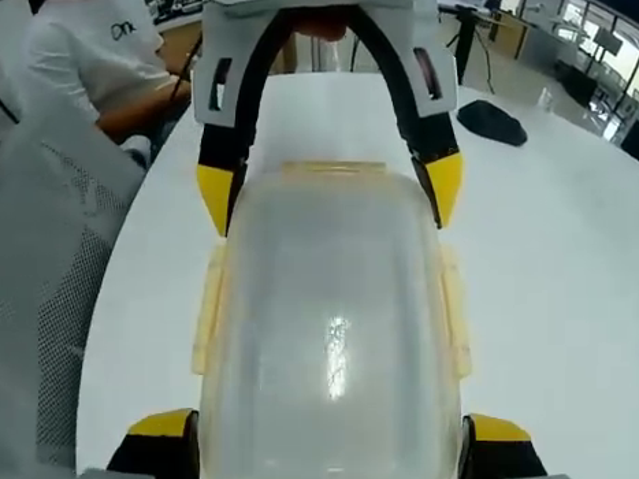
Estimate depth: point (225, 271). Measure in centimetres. around 14.6 centimetres
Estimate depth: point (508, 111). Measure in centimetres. around 37.4 centimetres
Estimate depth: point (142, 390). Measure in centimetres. around 16.2 centimetres
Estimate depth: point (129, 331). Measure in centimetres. around 18.8 centimetres
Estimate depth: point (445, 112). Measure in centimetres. around 12.2 centimetres
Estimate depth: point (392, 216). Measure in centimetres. around 17.1 centimetres
